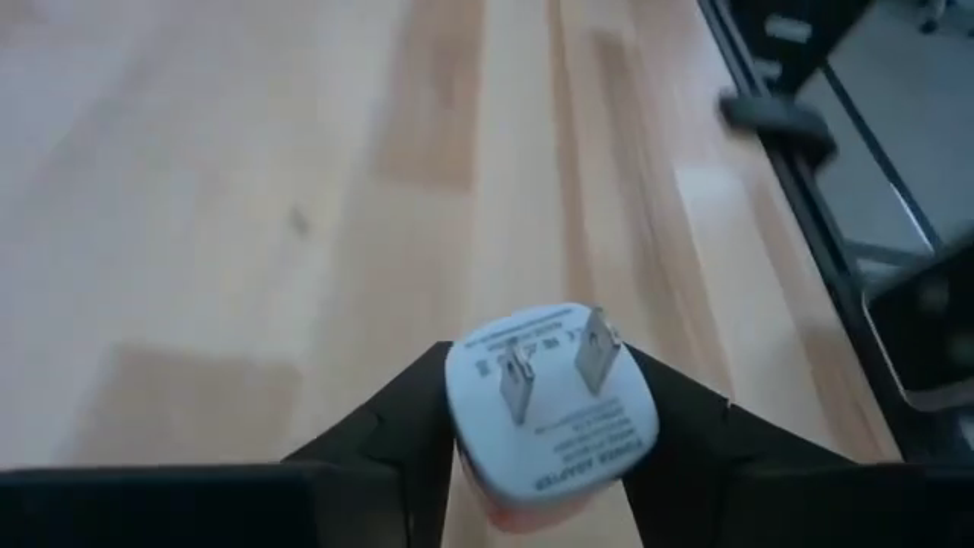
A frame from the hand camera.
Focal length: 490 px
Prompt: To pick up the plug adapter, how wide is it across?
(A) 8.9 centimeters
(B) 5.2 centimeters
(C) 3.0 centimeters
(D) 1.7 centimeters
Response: (C)

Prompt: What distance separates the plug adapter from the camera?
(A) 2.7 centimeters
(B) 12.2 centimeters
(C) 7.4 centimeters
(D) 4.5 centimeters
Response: (C)

